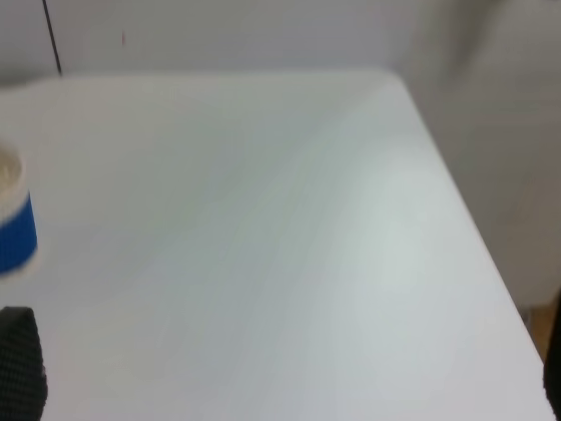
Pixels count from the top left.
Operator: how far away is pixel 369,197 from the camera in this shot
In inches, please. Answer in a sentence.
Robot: In this image, the depth of pixel 369,197 is roughly 22.4 inches.
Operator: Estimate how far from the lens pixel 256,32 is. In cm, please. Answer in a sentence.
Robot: Along the camera's viewing axis, pixel 256,32 is 66.7 centimeters out.
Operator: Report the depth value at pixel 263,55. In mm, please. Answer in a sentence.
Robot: Along the camera's viewing axis, pixel 263,55 is 690 millimeters out.
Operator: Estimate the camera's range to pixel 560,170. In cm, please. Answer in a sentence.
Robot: Looking through the camera, pixel 560,170 is about 91.4 centimeters away.
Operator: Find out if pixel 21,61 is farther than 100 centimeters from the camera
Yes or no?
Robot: no
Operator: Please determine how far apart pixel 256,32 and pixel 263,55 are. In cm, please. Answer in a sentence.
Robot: The distance separating pixel 256,32 and pixel 263,55 is roughly 3.1 centimeters.
